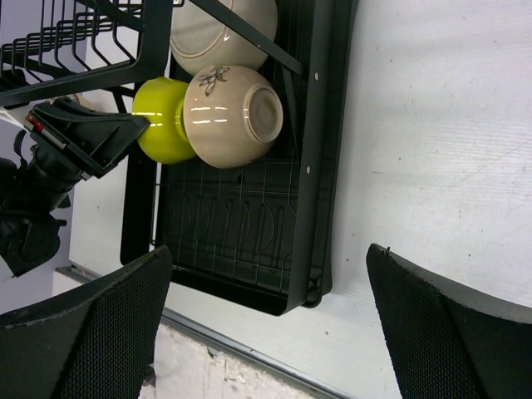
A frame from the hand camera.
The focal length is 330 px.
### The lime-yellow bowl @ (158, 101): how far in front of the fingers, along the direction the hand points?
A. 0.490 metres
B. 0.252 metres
B

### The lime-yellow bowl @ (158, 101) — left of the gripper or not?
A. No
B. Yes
B

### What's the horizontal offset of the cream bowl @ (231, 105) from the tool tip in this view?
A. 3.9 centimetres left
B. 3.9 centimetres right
A

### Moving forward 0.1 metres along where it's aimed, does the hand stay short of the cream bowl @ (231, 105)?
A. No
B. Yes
B

